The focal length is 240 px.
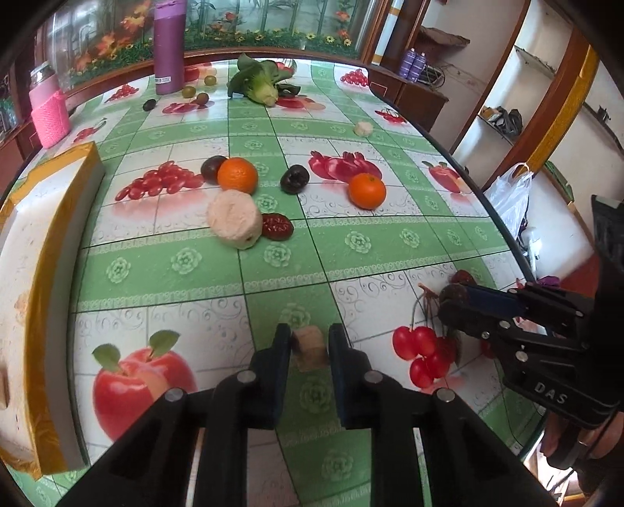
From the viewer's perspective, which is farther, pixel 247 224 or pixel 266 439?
pixel 247 224

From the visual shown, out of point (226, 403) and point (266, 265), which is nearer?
point (226, 403)

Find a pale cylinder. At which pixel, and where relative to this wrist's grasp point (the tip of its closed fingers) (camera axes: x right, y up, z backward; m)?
[234, 219], offset (-0.045, 0.065, -0.009)

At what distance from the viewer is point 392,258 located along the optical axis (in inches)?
7.52

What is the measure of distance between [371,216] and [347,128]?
0.186 meters

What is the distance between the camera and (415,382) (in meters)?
0.140

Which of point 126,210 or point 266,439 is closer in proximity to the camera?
point 266,439

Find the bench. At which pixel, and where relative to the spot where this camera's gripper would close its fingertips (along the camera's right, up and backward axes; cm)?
[350,242], offset (3.5, 5.6, -6.1)

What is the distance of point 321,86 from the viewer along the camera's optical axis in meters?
0.418

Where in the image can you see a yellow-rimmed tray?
(55,218)

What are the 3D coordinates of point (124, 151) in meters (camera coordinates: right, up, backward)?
(-0.223, 0.142, -0.202)

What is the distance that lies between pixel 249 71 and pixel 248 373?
40.3cm

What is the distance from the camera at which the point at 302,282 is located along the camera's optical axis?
16.3cm

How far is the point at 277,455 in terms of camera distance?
103 mm

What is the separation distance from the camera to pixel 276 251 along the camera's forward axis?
0.172 m

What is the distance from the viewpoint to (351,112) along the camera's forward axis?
1.163 ft

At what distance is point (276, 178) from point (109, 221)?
0.533 ft

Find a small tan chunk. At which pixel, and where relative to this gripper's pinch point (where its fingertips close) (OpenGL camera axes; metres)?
[310, 348], offset (0.001, -0.005, 0.016)

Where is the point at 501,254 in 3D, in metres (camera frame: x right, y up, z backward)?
(0.254, 0.019, -0.238)

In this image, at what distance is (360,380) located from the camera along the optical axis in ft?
0.249

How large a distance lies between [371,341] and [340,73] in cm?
60.2
